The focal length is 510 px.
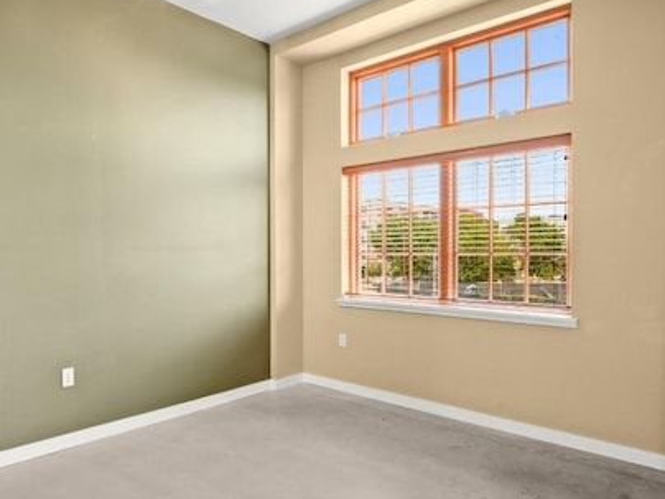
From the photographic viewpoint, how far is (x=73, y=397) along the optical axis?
292 centimetres

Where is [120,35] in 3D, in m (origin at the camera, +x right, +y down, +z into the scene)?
(-1.40, -1.42, 3.19)

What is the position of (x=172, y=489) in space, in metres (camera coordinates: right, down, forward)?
(-0.81, 1.20, 2.45)

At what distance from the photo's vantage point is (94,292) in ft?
9.95

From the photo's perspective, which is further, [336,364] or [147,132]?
[336,364]

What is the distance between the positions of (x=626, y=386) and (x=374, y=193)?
83.5 inches

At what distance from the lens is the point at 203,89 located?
3748 mm

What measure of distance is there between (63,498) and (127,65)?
8.57 feet

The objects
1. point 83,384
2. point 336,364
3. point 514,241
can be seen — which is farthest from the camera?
point 336,364

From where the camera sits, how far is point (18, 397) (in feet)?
8.76

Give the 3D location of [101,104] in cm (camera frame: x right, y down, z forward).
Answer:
(-148, -93, 307)

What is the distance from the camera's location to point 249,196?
13.6 ft

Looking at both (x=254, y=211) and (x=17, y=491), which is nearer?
(x=17, y=491)

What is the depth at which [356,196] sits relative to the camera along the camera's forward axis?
14.3ft

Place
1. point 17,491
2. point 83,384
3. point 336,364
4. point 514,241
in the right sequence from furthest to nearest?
point 336,364, point 514,241, point 83,384, point 17,491

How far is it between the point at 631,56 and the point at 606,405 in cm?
197

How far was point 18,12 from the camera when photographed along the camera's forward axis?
8.75 ft

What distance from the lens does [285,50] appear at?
420cm

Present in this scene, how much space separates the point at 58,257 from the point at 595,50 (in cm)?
338

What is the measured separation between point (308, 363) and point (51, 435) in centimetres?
227

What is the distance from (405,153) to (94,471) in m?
2.98

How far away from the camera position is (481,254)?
371cm

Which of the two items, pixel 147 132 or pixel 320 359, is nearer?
pixel 147 132
